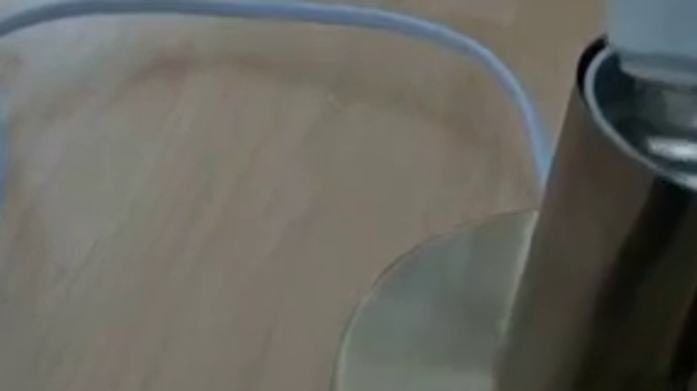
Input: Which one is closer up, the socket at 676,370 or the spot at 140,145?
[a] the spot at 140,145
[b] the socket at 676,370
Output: b
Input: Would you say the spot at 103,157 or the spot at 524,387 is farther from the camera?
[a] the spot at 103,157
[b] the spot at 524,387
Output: a
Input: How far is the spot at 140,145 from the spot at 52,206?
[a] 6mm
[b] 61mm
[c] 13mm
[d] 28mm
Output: d
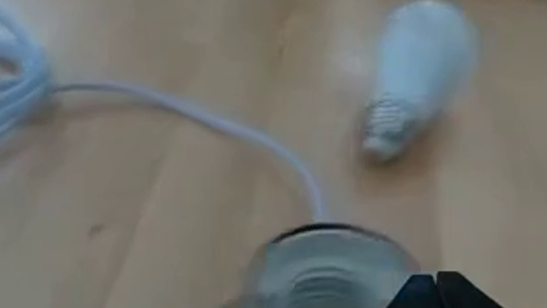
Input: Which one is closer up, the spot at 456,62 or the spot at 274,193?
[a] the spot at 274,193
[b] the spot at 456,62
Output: a
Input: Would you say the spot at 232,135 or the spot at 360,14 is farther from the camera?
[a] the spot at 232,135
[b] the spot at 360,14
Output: b
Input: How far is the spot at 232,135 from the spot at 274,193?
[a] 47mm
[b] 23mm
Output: a
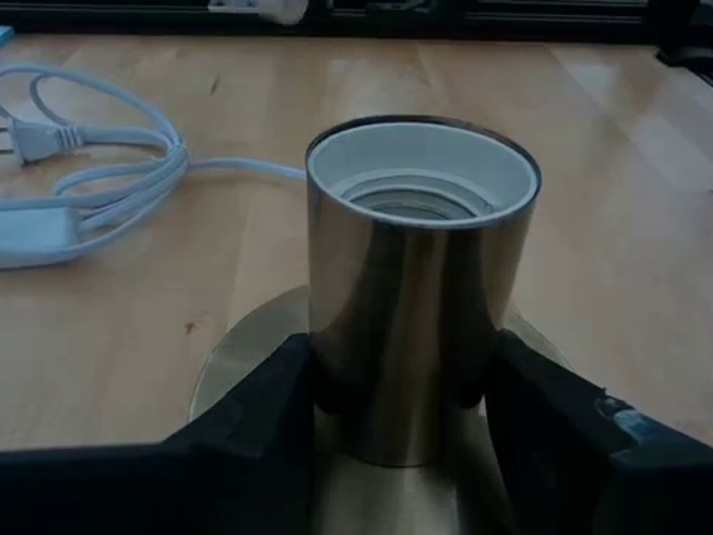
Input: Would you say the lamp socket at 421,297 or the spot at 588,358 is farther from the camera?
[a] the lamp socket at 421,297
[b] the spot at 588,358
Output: b
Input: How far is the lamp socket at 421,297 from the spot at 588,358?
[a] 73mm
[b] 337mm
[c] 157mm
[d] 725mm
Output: c
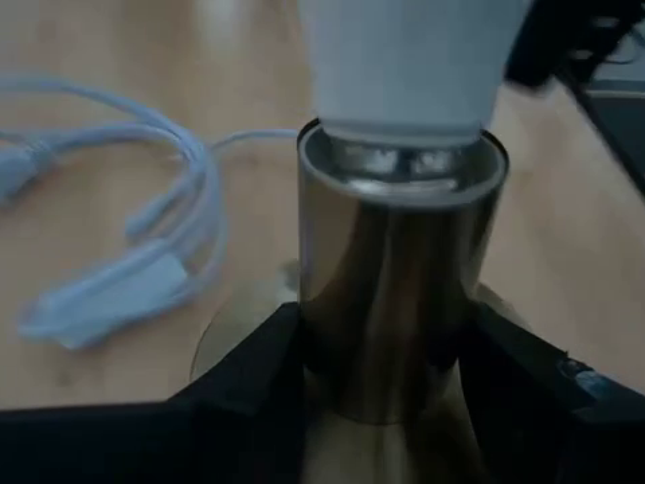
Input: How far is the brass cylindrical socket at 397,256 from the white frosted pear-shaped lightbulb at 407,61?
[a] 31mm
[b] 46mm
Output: a
